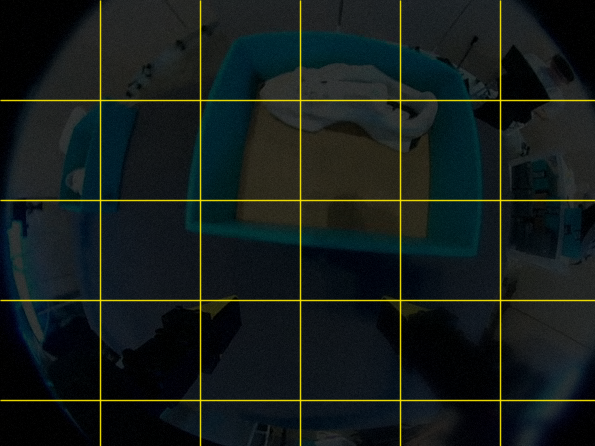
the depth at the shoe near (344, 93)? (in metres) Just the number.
0.214
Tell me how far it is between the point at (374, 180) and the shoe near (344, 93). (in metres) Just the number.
0.160
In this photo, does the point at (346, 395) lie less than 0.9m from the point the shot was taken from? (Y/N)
Y
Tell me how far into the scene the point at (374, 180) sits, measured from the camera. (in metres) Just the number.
0.322
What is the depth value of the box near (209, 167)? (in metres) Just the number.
0.223
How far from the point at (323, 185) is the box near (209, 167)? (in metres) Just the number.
0.185
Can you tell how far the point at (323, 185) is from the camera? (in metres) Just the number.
0.325
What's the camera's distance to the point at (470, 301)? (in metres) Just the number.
0.336
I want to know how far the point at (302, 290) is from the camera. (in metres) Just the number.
0.343
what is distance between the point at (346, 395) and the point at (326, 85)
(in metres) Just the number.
0.654
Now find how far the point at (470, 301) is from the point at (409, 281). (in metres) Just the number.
0.216
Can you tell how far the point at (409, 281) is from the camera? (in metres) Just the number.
0.337
